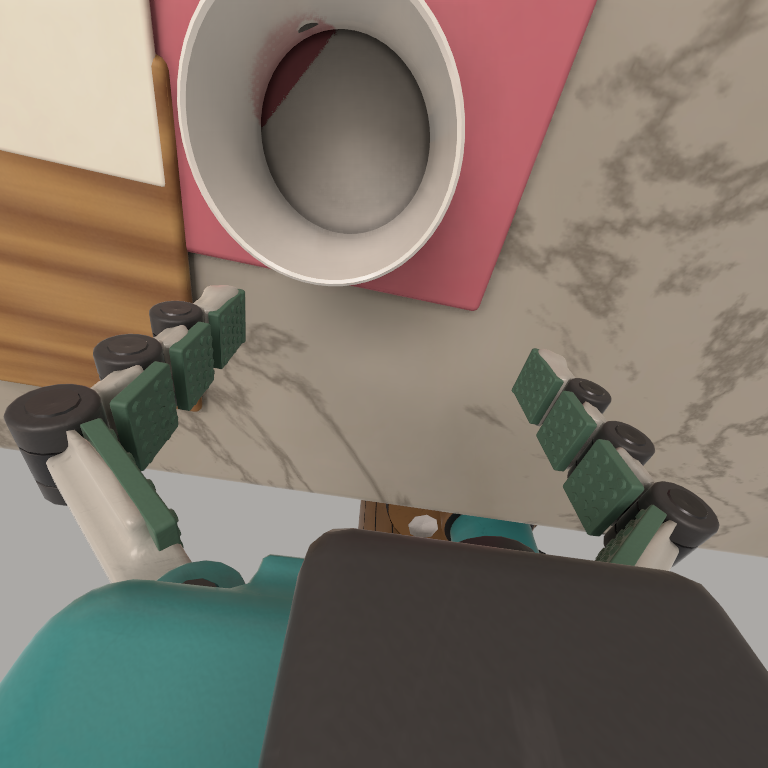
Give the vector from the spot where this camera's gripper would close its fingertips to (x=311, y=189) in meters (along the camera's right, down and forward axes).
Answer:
(-0.048, -0.107, 0.079)

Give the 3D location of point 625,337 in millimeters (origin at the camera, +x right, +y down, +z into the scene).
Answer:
(196, -38, 291)

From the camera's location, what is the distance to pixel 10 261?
249mm

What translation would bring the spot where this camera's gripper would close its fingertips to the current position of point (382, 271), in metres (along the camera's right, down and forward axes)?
(-0.003, -0.036, 0.018)

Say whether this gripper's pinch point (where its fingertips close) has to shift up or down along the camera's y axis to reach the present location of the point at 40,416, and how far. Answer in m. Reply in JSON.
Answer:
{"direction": "down", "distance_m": 0.023}

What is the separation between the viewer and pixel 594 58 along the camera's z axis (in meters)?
0.20

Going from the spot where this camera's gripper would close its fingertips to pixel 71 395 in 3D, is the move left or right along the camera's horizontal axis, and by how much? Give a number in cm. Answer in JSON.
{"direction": "left", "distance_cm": 6.7}

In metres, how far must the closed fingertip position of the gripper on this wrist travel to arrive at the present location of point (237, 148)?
0.13

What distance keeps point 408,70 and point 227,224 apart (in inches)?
5.31

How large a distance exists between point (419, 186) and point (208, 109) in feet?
0.40

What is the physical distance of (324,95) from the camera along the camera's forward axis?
0.20 m

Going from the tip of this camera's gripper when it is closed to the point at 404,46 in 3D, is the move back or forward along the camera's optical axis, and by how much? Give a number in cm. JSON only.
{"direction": "forward", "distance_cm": 1.9}

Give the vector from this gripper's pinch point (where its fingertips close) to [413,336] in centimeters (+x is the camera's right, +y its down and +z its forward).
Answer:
(2.2, -2.2, 14.4)

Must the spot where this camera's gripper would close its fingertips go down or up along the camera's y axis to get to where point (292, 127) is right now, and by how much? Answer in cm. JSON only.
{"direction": "up", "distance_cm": 13.3}

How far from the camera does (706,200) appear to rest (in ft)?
0.77

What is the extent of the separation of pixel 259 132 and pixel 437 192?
0.394ft

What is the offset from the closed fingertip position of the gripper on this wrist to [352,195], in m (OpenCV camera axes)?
(-0.022, -0.104, 0.080)

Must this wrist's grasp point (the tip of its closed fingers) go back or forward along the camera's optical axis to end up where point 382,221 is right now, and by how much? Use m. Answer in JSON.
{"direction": "forward", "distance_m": 0.089}

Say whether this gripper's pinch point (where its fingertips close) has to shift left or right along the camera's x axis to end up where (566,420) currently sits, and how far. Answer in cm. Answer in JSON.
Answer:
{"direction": "right", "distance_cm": 5.8}

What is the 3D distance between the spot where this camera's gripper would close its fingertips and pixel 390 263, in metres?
0.04
